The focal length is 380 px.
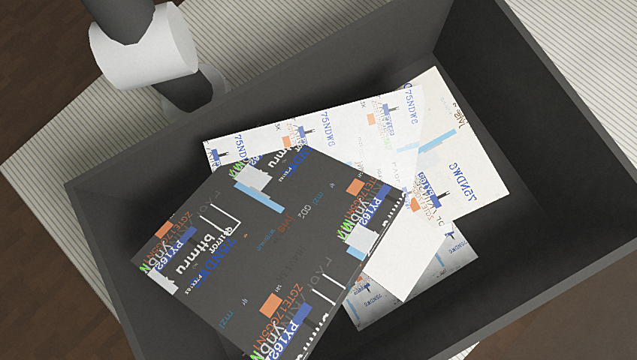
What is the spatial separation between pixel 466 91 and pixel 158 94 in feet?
1.886

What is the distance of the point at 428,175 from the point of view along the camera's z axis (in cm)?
51.5

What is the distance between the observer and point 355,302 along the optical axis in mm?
578

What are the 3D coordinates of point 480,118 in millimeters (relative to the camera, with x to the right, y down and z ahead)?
(285, -109, 667)

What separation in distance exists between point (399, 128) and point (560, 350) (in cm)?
93.9

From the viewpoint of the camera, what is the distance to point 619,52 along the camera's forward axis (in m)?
0.677

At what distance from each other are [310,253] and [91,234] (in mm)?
275

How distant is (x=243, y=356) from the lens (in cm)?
62.6

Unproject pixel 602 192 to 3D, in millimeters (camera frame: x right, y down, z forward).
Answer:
(361, 16, 481)

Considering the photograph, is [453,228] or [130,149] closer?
[130,149]

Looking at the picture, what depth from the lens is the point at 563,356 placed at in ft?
3.317

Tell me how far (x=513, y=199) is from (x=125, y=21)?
63.7 cm

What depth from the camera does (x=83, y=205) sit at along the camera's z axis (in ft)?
1.569

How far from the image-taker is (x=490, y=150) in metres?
0.660

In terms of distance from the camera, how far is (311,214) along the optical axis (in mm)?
441

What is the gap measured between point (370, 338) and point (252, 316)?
30.5 centimetres

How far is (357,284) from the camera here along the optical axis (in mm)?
583

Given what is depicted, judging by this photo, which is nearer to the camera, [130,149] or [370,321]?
[130,149]

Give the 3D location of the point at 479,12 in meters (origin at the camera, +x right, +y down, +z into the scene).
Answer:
(0.221, -0.230, 0.518)

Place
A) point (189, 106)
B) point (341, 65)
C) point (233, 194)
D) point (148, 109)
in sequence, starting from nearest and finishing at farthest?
point (233, 194) → point (341, 65) → point (189, 106) → point (148, 109)

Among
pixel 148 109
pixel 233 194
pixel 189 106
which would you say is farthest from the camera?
pixel 148 109

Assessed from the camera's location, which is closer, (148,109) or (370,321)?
(370,321)

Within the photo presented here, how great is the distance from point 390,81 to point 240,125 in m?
0.301
